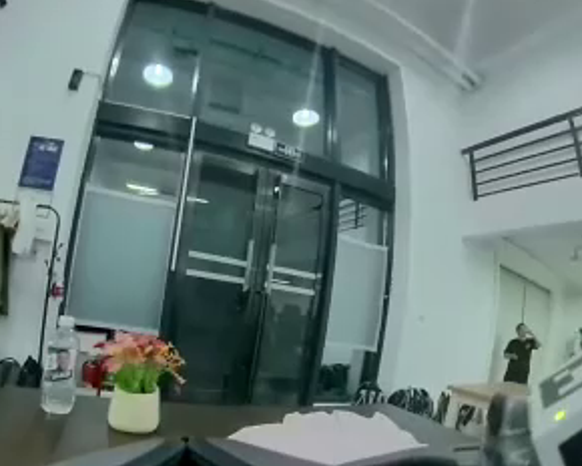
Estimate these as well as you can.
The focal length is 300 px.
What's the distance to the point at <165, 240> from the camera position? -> 2564 millimeters from the camera.
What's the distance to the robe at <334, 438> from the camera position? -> 592 millimeters from the camera.
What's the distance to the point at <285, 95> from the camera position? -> 3597 millimeters from the camera.
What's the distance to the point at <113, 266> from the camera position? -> 2283 millimeters from the camera.
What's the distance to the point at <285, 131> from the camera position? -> 3486 millimeters from the camera.
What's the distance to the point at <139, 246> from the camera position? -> 2434 millimeters from the camera.
